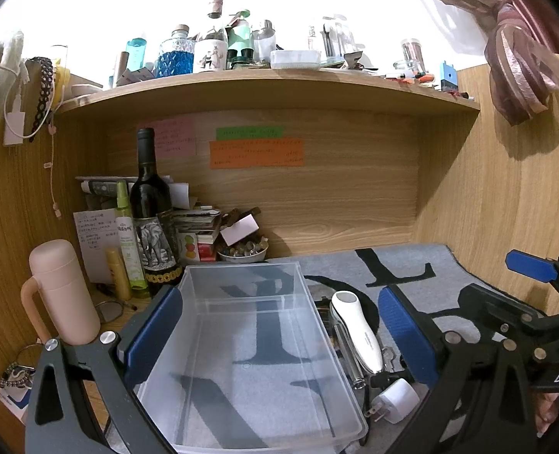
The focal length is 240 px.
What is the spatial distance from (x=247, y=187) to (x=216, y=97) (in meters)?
0.216

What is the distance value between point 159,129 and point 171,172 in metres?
0.103

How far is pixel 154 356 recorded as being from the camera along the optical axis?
0.242ft

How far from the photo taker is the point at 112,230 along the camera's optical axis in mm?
348

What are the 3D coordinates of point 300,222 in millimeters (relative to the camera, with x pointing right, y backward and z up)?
(50, -548, 10)

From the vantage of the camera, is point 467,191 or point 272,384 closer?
point 272,384

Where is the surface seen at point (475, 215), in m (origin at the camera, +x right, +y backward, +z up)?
(0.398, -0.359, 0.020)

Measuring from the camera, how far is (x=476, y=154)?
0.334 metres

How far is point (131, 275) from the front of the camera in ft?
1.182

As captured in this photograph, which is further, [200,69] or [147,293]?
[147,293]

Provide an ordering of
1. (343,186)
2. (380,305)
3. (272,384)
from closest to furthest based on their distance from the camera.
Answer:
(380,305) → (272,384) → (343,186)

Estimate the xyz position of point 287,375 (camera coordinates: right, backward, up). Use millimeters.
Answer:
(8, -227, -166)

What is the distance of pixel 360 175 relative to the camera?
0.530 meters

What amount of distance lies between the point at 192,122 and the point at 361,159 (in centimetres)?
39.2

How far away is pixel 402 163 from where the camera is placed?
53.0cm

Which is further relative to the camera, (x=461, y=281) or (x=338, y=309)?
(x=461, y=281)

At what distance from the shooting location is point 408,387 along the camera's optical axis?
0.158m

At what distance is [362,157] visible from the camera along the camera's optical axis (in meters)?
0.517

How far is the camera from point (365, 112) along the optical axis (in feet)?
1.580

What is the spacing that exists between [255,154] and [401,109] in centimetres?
33.7

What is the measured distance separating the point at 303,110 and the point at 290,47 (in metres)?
0.152

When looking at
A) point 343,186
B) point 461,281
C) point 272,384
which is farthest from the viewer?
point 343,186

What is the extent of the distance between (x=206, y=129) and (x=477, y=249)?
2.056 ft
